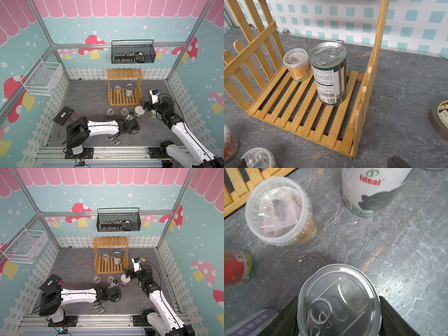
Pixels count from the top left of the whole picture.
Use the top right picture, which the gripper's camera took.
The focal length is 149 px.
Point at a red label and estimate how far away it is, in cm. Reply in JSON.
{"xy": [226, 150], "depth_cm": 32.3}
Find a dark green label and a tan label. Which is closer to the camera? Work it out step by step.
Dark green label: at (328, 74), depth ≈ 29.9 cm
Tan label: at (296, 64), depth ≈ 38.7 cm
Depths: 29.9 < 38.7
Answer: dark green label
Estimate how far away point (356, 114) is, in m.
0.179
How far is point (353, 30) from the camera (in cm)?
55.5
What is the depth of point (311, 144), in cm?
34.2
